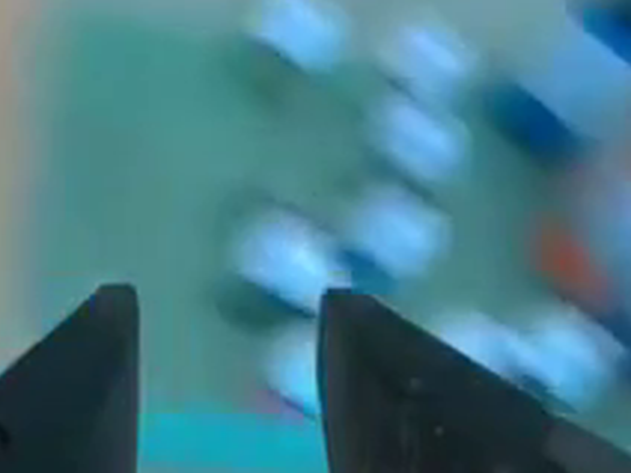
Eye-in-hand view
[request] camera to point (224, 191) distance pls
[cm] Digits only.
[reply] 32.6
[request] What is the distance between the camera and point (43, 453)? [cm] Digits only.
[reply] 6.5
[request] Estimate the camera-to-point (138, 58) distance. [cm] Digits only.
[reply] 33.8
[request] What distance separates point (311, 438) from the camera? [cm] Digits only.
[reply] 29.5
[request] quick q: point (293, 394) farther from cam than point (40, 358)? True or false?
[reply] True
